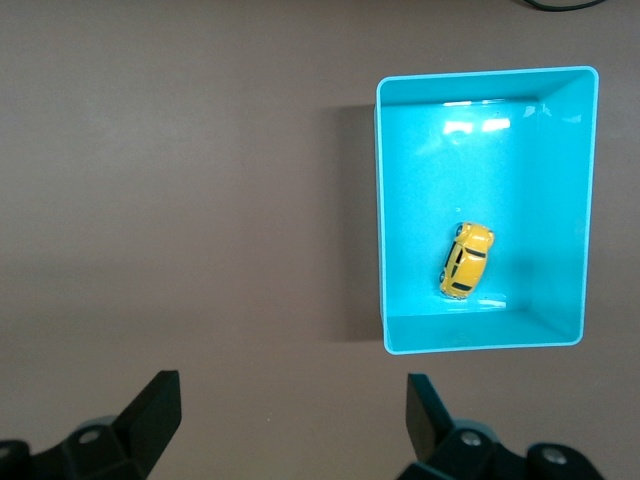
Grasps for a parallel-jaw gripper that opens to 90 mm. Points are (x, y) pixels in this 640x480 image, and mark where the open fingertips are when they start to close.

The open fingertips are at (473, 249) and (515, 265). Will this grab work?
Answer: No

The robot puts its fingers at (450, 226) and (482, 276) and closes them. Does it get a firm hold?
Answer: Yes

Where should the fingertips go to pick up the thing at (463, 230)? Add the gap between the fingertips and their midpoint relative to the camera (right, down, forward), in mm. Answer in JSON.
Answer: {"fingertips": [[436, 249], [487, 269]], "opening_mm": 79, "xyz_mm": [197, 25, 546]}

